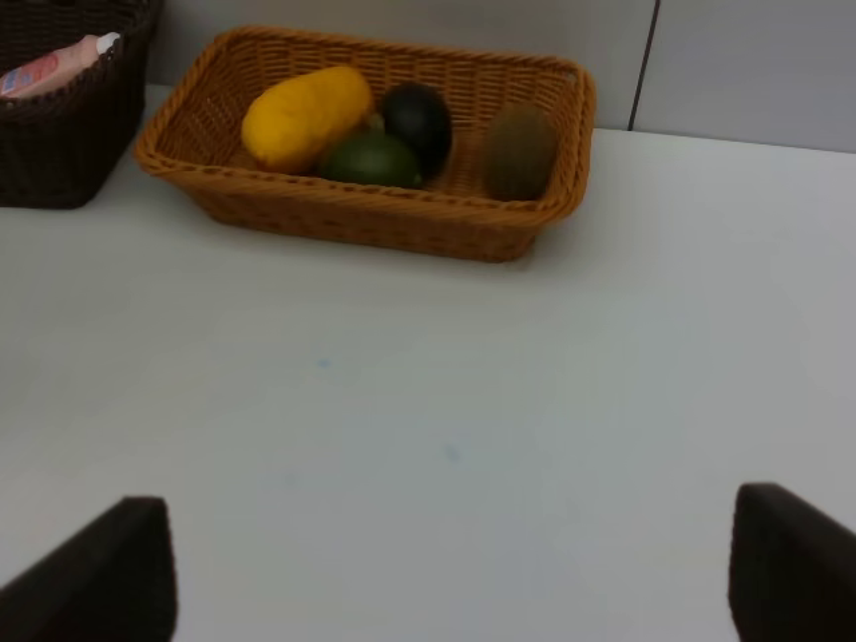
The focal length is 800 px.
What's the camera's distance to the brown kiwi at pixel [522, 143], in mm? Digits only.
559
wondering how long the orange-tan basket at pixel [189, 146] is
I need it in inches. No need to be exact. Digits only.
12
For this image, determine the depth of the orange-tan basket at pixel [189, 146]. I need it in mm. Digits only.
579
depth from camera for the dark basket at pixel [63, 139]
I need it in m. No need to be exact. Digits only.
0.54
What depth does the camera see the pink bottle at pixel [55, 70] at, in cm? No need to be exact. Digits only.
61
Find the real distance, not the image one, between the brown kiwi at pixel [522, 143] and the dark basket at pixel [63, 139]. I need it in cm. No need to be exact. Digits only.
31
